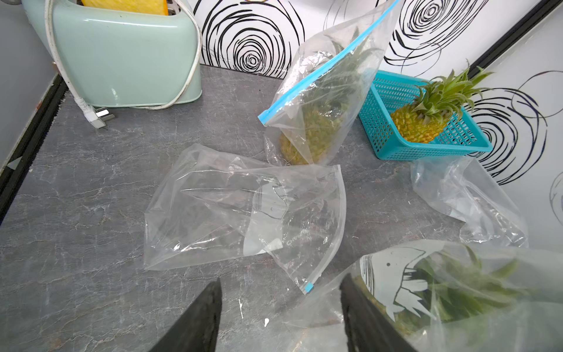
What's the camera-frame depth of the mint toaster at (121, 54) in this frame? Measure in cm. 31.5 cm.
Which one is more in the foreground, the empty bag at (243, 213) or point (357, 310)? Point (357, 310).
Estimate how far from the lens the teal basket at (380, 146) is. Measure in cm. 53.0 cm.
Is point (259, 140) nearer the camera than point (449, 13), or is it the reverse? Point (259, 140).
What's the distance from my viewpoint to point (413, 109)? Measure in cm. 44.2 cm.
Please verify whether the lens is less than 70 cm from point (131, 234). Yes.
